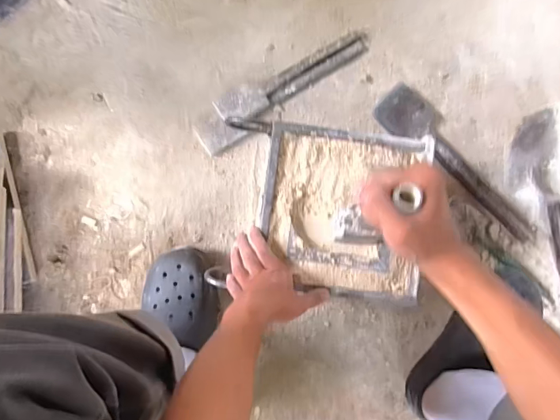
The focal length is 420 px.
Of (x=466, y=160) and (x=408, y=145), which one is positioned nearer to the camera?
(x=408, y=145)

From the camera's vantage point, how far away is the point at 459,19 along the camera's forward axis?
2.452 ft

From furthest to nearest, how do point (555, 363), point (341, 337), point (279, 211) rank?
point (341, 337) > point (279, 211) > point (555, 363)

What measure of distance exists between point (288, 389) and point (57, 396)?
0.495 meters

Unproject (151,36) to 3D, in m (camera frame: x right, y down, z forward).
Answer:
(-0.222, -0.300, 0.747)

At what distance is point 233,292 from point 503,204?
18.42 inches

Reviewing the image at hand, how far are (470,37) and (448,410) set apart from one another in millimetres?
623

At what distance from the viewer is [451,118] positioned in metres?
0.718

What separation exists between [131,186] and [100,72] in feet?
0.680

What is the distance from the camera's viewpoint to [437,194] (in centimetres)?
32.6

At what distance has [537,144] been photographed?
2.218ft

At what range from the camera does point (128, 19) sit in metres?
0.756

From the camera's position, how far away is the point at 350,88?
0.733 meters

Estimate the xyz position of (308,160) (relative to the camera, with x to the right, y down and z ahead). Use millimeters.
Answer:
(41, -68, 584)

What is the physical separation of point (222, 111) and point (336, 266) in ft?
1.055

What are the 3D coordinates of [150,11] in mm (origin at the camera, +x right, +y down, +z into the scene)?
(-225, -346, 756)

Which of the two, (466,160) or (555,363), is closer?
(555,363)

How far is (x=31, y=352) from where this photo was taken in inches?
9.11

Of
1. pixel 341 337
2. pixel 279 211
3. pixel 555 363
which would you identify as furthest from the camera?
pixel 341 337

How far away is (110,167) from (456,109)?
596mm

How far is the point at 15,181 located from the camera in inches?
27.52

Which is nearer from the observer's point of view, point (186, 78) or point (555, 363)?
point (555, 363)

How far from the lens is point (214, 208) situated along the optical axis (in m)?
0.708
